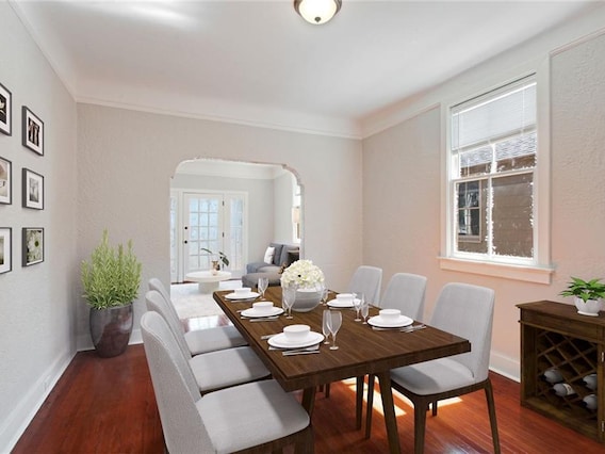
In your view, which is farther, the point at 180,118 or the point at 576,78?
the point at 180,118

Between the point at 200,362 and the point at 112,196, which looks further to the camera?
the point at 112,196

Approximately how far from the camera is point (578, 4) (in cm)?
228

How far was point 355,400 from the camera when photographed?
251 centimetres

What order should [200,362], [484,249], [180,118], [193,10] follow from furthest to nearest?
[180,118] → [484,249] → [193,10] → [200,362]

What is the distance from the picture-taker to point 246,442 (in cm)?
127

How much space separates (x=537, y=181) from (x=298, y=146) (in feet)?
9.30

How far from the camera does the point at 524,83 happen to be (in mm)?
2785

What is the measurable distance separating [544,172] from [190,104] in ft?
12.0

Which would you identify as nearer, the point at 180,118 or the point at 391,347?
the point at 391,347

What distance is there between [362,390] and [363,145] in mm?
3640

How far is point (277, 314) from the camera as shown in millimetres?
2057

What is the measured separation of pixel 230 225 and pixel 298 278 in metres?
6.42

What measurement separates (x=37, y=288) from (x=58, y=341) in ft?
2.47

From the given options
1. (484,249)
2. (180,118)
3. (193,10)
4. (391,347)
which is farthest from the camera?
(180,118)

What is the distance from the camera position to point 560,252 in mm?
2516

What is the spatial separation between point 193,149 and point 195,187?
4.03m

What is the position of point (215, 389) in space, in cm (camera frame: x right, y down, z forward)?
(-46, 87, 180)

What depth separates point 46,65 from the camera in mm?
2677

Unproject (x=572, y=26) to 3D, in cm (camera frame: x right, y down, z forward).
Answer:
(198, -147, 243)

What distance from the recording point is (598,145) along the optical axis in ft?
7.56

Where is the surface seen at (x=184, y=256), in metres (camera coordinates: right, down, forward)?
(-2.69, 0.67, 7.68)

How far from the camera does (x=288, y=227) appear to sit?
25.5ft
